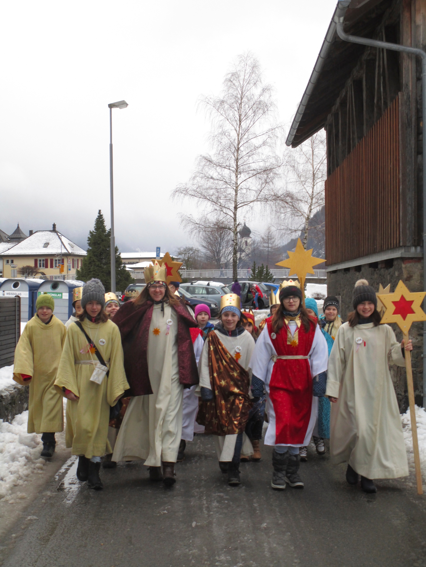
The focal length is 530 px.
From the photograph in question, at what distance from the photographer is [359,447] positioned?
4750 mm

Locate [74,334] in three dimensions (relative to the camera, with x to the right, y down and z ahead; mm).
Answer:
(-1291, 474, 4969)

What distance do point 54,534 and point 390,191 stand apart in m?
6.61

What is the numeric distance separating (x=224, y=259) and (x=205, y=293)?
39487mm

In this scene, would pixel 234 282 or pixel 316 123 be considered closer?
pixel 234 282

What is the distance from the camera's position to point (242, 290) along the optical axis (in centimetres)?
2653

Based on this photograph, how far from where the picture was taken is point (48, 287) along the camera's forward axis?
1609cm

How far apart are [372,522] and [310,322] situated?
69.9 inches

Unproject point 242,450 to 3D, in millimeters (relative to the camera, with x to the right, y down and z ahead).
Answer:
(293, 1669, 5340)

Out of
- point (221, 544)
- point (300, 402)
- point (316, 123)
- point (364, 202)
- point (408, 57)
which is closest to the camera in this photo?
point (221, 544)

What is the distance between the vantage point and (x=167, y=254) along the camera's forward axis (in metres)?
6.32

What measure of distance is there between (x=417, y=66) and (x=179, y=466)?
6.21m

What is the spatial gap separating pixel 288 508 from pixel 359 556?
93cm

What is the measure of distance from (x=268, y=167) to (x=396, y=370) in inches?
878

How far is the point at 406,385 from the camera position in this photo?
722 centimetres

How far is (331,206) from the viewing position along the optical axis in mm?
13836

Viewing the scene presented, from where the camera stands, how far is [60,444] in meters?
6.42

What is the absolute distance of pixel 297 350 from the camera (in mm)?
4953

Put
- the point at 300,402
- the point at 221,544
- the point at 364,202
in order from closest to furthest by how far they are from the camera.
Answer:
1. the point at 221,544
2. the point at 300,402
3. the point at 364,202

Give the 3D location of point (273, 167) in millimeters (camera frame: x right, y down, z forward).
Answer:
(3239, -6215, 28594)

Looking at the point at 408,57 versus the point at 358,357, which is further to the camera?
the point at 408,57

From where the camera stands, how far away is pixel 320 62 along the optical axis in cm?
989

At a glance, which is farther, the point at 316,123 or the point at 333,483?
the point at 316,123
